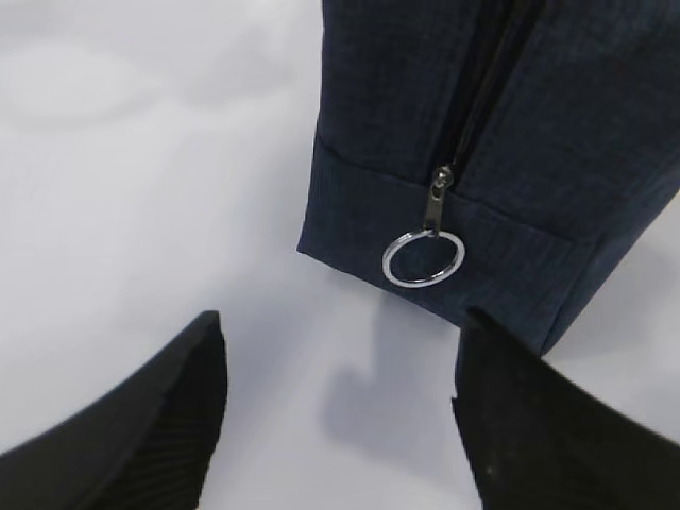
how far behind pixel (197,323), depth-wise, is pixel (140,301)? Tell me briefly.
by 15.8 cm
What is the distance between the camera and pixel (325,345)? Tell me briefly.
About 23.8 cm from the camera.
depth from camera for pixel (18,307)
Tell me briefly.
27.4 cm from the camera.
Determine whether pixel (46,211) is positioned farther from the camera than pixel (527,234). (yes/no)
yes
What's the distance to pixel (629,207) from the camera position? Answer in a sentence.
It's about 15.1 cm away.
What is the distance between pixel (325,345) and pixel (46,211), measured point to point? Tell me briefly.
Estimated: 19.4 cm.
